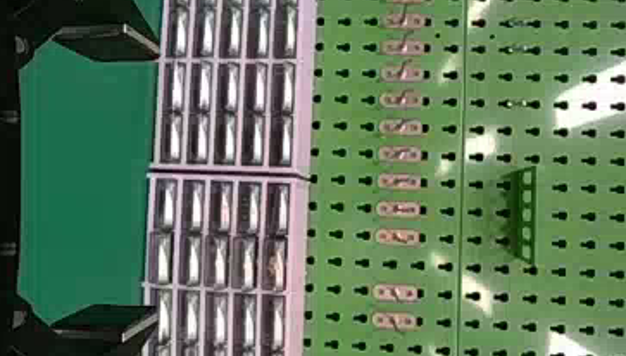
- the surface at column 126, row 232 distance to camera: 20.6 in
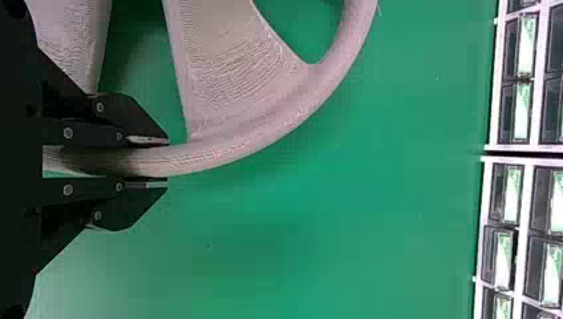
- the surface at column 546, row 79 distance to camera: 12.4 in
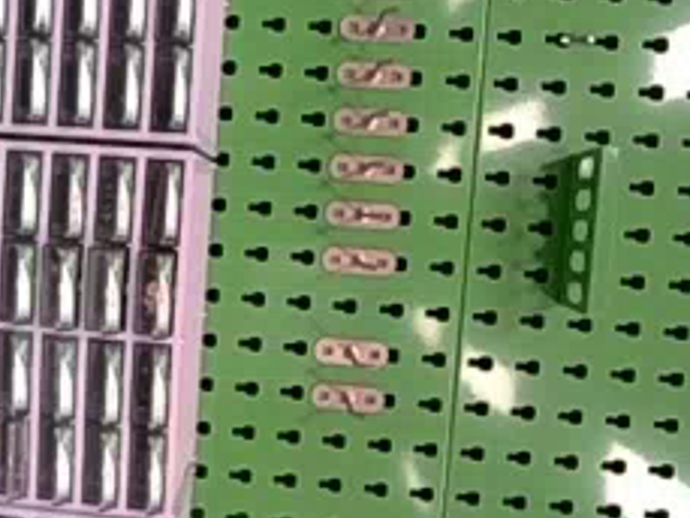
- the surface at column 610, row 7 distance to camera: 28.4 in
